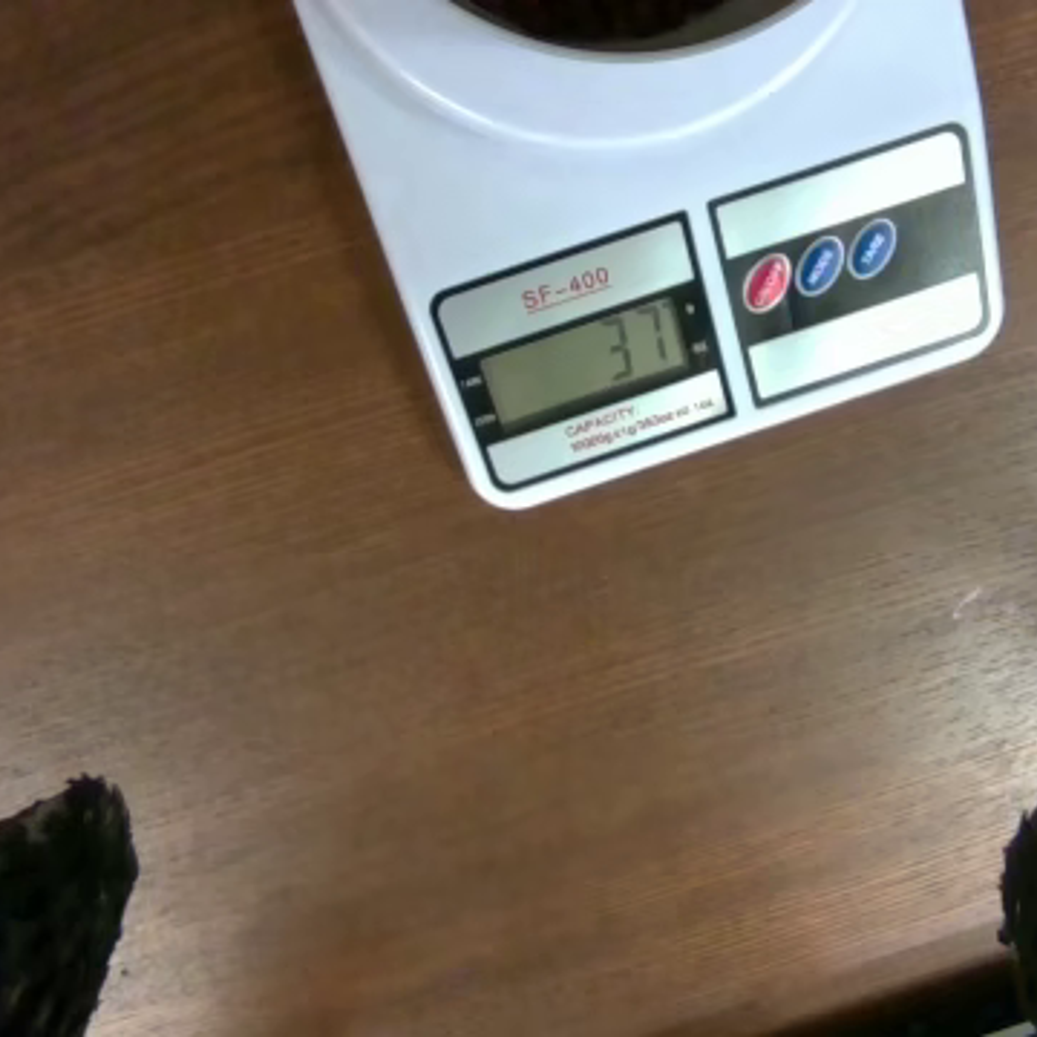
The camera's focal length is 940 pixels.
Please work out how wide the display is. [millimeters] Number only.
=> 19
How far would I have to move to get from the white scale at x=684, y=220 to the display at x=606, y=355 in a straight line? [millimeters] Number only.
=> 39
Determine the length of the display. [millimeters] Number only.
=> 52
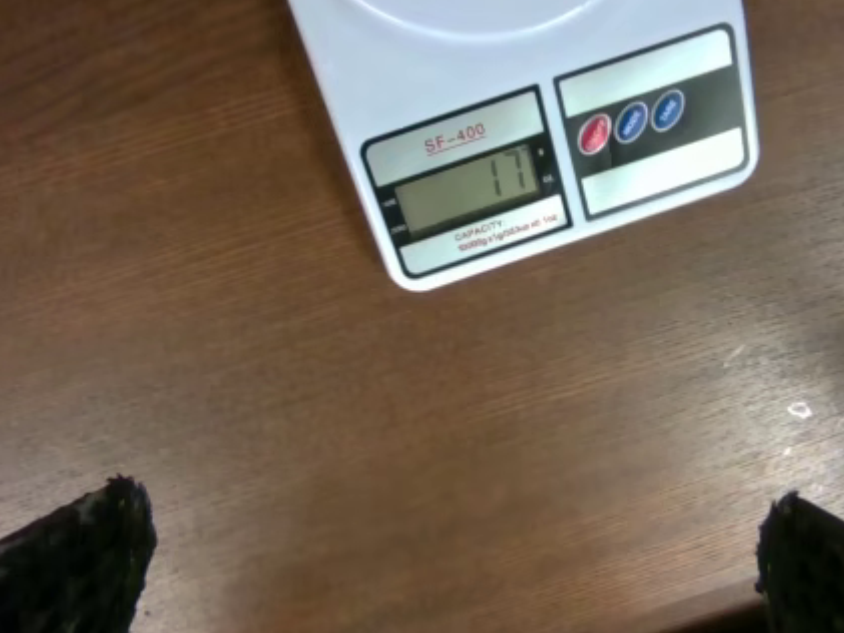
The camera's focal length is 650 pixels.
How far would I have to move to get from the white scale at x=536, y=93 to the TARE button at x=630, y=127 in a straight line? [millimeters] Number only.
=> 39
